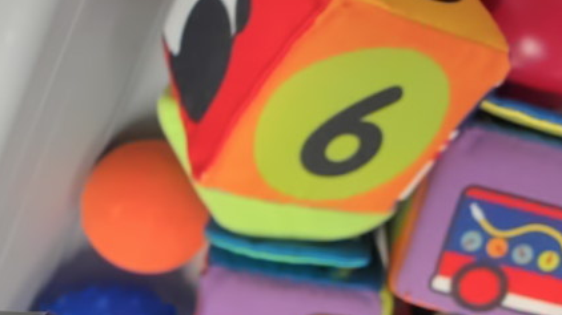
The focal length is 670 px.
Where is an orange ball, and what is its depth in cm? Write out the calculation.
Position in the image: (145, 218)
Edge pixels: (107, 154), (172, 269)
Span in pixels = √((172 - 107)² + (269 - 154)²) = 132 px
True span ≈ 5.8 cm
Depth = focal length × true span / span in pixels = 670 × 5.8 / 132 = 29.4 cm
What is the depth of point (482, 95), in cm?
21.4
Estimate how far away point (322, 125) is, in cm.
19.9
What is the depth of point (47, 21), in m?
0.208
